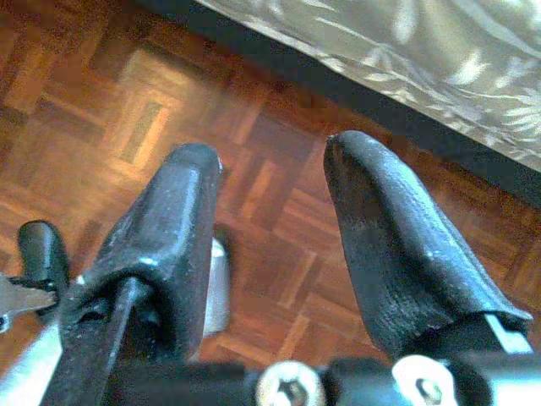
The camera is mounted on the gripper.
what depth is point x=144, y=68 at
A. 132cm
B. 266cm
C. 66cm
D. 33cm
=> C
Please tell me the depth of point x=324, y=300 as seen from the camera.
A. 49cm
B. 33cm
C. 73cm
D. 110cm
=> C
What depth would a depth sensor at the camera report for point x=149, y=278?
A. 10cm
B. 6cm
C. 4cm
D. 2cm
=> B
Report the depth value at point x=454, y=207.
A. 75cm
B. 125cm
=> A
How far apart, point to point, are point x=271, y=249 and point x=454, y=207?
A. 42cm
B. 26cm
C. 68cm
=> A
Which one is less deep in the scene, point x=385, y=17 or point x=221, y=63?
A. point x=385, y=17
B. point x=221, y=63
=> A
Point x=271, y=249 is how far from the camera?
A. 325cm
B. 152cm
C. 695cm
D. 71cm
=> D
